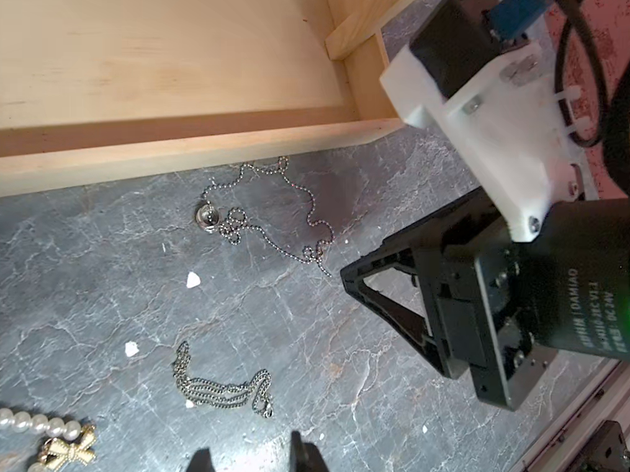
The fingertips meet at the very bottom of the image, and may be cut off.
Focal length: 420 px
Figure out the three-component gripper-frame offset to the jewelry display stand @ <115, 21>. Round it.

left 8 cm, up 8 cm and forward 21 cm

